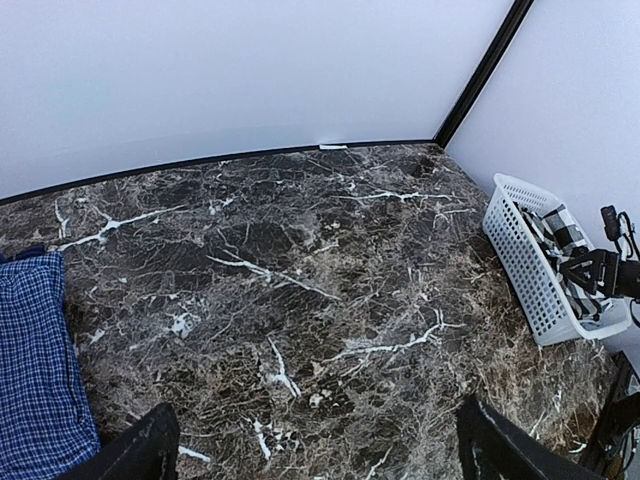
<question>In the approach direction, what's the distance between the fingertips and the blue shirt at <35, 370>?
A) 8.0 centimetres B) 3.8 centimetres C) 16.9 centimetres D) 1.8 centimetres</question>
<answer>A) 8.0 centimetres</answer>
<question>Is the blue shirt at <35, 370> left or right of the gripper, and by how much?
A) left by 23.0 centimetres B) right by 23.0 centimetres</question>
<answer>A) left by 23.0 centimetres</answer>
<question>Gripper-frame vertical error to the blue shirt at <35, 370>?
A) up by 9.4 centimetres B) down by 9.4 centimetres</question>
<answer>B) down by 9.4 centimetres</answer>
